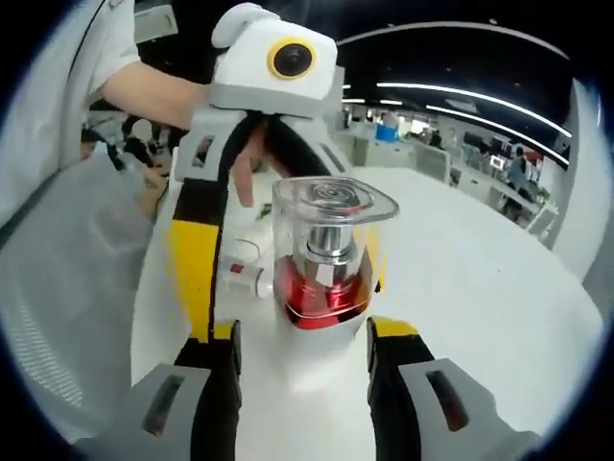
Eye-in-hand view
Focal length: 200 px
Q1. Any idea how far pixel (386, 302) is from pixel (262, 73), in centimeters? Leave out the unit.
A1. 26.0

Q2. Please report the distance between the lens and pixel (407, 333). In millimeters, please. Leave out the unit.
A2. 82

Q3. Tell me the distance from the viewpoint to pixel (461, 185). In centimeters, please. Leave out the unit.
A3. 165.7

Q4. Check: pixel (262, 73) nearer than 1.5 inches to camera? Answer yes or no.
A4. no

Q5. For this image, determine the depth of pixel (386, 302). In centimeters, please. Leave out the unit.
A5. 23.1

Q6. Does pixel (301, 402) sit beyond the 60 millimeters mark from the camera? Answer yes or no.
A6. yes

